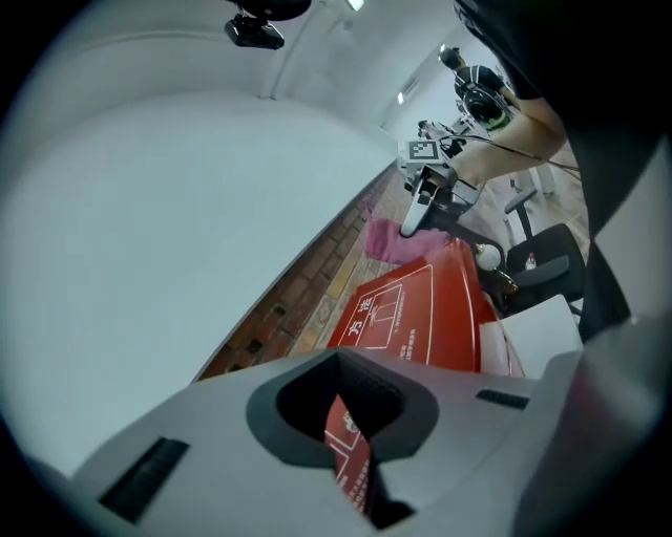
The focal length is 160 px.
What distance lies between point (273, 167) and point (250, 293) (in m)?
0.484

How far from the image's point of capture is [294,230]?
0.418 m

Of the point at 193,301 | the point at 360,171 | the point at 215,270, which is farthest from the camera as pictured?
the point at 360,171

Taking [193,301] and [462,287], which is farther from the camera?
[193,301]

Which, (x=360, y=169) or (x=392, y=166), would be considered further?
(x=392, y=166)

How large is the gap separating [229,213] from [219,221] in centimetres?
3.6

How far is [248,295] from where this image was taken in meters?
0.285

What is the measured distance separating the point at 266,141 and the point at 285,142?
107mm

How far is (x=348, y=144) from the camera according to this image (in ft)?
3.597

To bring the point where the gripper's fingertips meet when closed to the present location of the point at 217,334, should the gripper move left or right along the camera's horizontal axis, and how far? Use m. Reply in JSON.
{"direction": "left", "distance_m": 0.207}

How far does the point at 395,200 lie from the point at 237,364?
1.616 metres

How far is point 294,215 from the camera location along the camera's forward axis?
1.461 ft

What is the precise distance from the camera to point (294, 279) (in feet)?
1.663

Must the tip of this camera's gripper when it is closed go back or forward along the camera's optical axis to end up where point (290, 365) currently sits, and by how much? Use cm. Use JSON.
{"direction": "back", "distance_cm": 3.0}

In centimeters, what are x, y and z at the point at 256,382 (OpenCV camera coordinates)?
(-3.6, 5.3, 6.1)

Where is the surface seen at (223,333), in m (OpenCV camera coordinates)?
(-0.192, 0.110, 0.232)

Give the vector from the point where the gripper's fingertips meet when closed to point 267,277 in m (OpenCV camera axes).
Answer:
(-0.149, -0.037, 0.211)

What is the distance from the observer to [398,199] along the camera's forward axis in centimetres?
145.7

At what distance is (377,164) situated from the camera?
1.244 meters

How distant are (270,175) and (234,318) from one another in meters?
0.471

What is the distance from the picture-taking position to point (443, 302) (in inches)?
5.04

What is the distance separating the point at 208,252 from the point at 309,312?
1.054 ft

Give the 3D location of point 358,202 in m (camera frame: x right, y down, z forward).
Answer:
(0.159, -0.433, 0.969)

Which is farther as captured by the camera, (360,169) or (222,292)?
(360,169)

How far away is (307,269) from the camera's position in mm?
550

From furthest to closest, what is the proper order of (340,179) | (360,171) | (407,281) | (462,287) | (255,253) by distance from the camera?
1. (360,171)
2. (340,179)
3. (255,253)
4. (407,281)
5. (462,287)

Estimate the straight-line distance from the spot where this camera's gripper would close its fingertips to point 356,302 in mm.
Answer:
122
